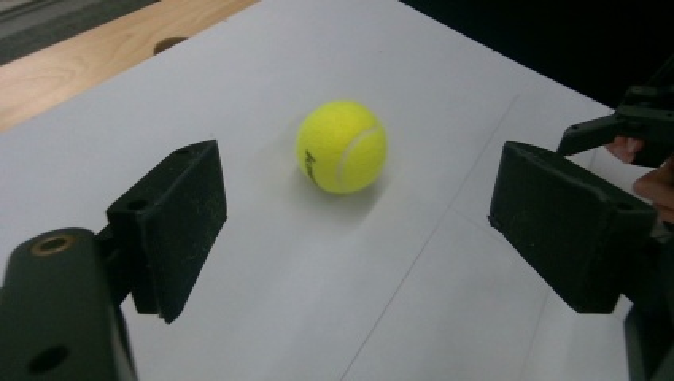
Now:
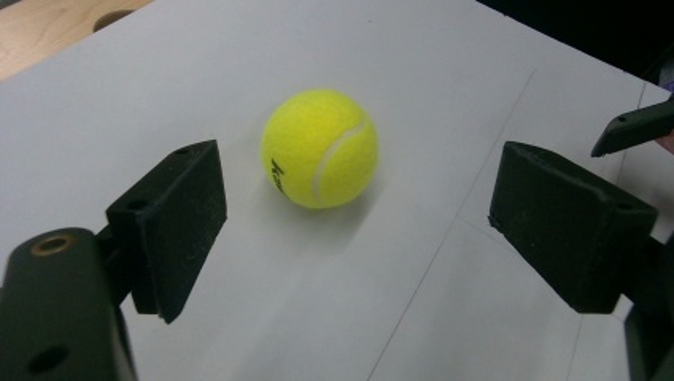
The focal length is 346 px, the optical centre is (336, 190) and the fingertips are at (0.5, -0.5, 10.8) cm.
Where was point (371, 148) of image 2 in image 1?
[382, 145]
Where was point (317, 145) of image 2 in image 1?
[342, 140]
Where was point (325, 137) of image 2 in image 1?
[348, 134]
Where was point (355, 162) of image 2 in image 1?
[370, 154]
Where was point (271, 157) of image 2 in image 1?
[305, 149]
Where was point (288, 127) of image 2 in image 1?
[320, 126]
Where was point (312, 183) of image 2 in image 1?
[337, 169]
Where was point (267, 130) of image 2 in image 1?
[303, 129]
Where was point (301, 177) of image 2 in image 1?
[329, 164]
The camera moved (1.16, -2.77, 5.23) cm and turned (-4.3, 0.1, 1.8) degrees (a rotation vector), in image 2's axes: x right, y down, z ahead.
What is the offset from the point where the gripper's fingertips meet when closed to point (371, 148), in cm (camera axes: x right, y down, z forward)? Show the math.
Match in image 1: (382, 145)
Lens distortion: small
Without the rotation = (382, 145) rotated by (4.3, -0.1, -1.8) degrees = (380, 117)
Disparity in y = 117 − 148 = -31 px
Pixels from centre = 117 − 190 = -73 px
Depth = (focal length × move down − pixels from centre × move ahead) / disparity = (346 × (-2.77) − (-73) × 5.23) / (-31) = (-958.42 − (-381.79)) / (-31) = -576.63 / (-31) = 18.6 cm
Right of the camera = (x − centre x) × depth / focal length = (371 − 336) × 18.6 / 346 = 1.9 cm
Down from the camera = (y − centre y) × depth / focal length = (148 − 190) × 18.6 / 346 = -2.3 cm
Offset = (right, down, depth) − fingertips = (1.9, -2.3, 18.6) − (0.5, -0.5, 10.8) = (1.4, -1.8, 7.8) cm
Between the fingers? no
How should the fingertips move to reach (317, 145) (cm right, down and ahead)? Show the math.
Match in image 1: (342, 140)
Lens distortion: small
Without the rotation = (342, 140) rotated by (4.3, -0.1, -1.8) degrees = (339, 113)
Disparity in y = 113 − 145 = -32 px
Pixels from centre = 113 − 190 = -77 px
Depth = (focal length × move down − pixels from centre × move ahead) / disparity = (346 × (-2.77) − (-77) × 5.23) / (-32) = (-958.42 − (-402.71)) / (-32) = -555.71 / (-32) = 17.4 cm
Right of the camera = (x − centre x) × depth / focal length = (317 − 336) × 17.4 / 346 = -1.0 cm
Down from the camera = (y − centre y) × depth / focal length = (145 − 190) × 17.4 / 346 = -2.3 cm
Offset = (right, down, depth) − fingertips = (-1.0, -2.3, 17.4) − (0.5, -0.5, 10.8) = (-1.5, -1.8, 6.6) cm
Between the fingers? no
